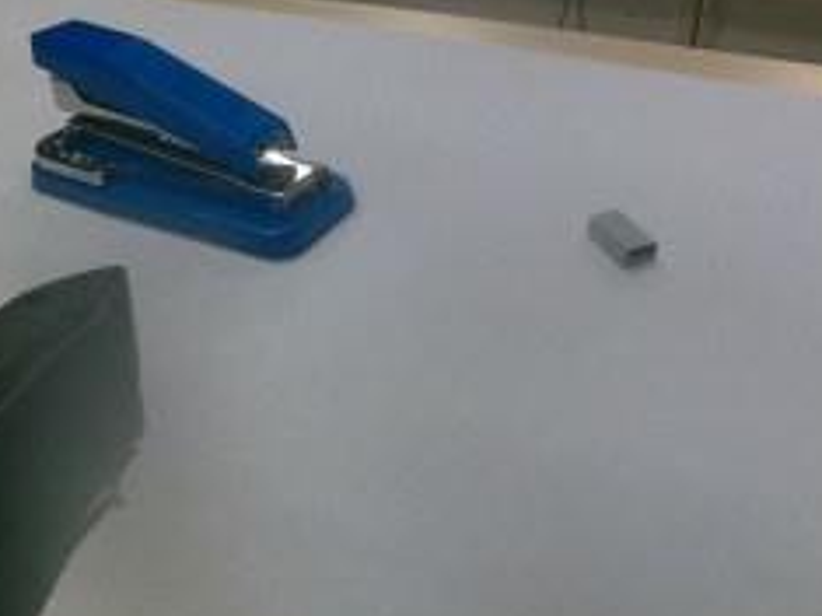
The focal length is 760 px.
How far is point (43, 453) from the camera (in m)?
0.069
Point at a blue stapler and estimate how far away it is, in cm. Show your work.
Pixel: (166, 155)
Endpoints: (162, 224), (205, 76)
Size in the image = √((205 − 162)² + (224 − 76)²) = 154 px
Actual size ≈ 5.7 cm
Depth = focal length × actual size / size in the image = 760 × 5.7 / 154 = 28.1 cm
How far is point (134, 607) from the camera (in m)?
0.162
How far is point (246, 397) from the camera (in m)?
0.211
